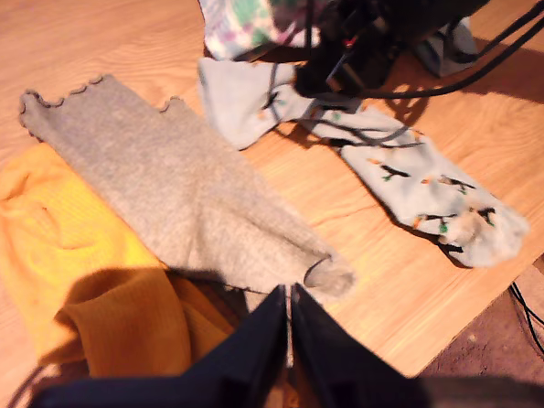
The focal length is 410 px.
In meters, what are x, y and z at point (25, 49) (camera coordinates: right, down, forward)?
(-0.191, -0.119, 0.324)

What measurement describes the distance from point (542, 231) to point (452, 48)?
181mm

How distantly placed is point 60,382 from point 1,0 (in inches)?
12.13

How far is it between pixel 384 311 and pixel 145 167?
183 millimetres

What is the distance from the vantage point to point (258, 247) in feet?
0.862

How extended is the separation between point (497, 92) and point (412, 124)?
0.336 ft

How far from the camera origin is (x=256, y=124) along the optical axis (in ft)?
1.012

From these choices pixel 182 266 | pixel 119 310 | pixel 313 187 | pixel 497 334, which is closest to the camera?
pixel 119 310

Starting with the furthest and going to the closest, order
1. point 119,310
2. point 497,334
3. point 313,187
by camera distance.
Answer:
point 497,334 > point 313,187 > point 119,310

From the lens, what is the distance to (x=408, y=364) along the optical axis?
264 mm

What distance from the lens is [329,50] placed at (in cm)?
27.1

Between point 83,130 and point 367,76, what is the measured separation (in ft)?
0.606

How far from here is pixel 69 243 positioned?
0.782 ft

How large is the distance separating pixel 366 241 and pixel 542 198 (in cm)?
16.3

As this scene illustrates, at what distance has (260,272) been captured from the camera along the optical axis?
0.260m

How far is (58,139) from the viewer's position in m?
0.261

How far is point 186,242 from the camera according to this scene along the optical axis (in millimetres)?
249

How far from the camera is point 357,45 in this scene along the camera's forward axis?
250 millimetres

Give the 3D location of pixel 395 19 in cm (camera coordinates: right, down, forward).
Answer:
(7.4, -11.1, 25.1)

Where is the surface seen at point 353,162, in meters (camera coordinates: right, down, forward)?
(0.061, -0.031, 0.312)

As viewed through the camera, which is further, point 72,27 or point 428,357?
point 72,27

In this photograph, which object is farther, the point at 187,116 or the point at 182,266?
the point at 187,116
